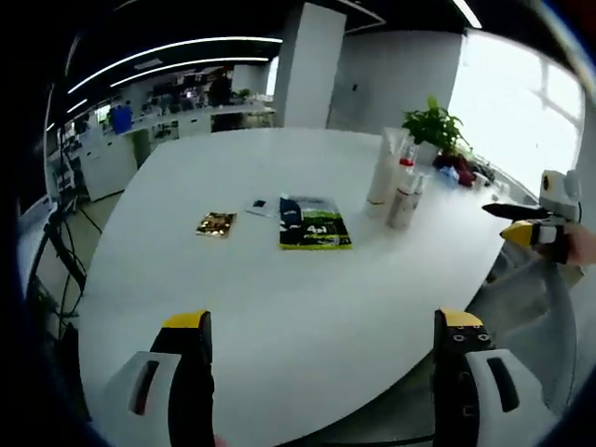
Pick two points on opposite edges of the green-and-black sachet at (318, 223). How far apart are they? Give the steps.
Physical span: about 11.6 cm
Opposite edges: (280, 223), (344, 223)
Apparent span = 344 - 280 = 64 px
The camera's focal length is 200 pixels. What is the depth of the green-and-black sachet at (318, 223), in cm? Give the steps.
Depth = focal length * physical span / apparent span = 200 * 11.6 / 64 = 36.2 cm
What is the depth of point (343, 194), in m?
0.465
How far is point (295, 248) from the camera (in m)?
0.300
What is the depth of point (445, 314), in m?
0.082
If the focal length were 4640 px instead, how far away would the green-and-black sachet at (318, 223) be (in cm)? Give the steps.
Depth = focal length * physical span / apparent span = 4640 * 11.6 / 64 = 841.0 cm
